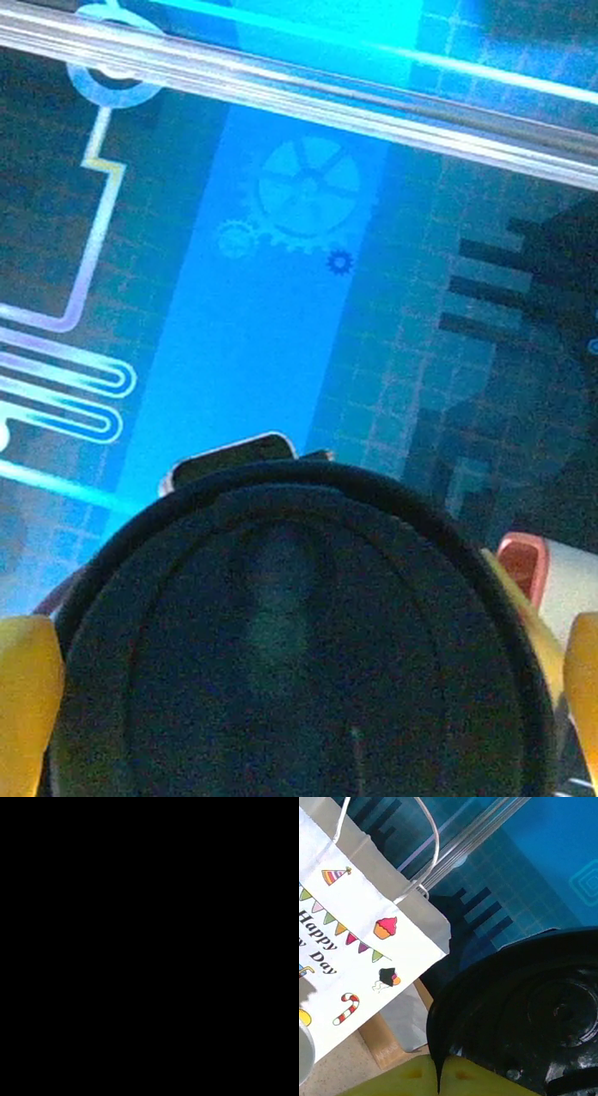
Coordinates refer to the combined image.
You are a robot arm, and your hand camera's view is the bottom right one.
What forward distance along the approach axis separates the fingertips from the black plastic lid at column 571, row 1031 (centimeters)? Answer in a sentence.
The approach-axis offset between the TCP and the black plastic lid at column 571, row 1031 is 1.9 cm.
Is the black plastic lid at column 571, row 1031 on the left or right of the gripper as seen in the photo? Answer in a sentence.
The side of the gripper that the black plastic lid at column 571, row 1031 is on is the right.
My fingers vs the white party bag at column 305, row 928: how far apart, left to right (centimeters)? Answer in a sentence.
The lateral shift required before the jaws line up with the white party bag at column 305, row 928 is 13.4 cm left.
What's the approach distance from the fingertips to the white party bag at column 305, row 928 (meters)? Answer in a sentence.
Counting only the direction the gripper points, the white party bag at column 305, row 928 is ahead of the jaw tips by 0.238 m.
